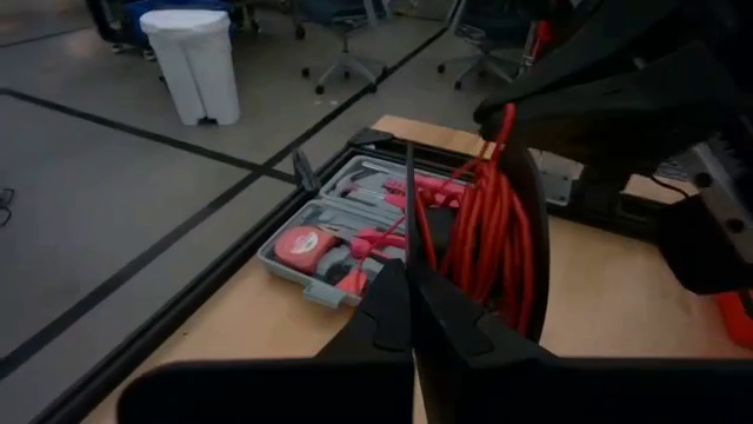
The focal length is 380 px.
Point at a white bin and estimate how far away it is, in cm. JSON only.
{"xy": [190, 39], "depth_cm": 202.4}
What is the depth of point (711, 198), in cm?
14.7
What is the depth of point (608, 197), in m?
0.497
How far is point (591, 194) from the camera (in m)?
0.501
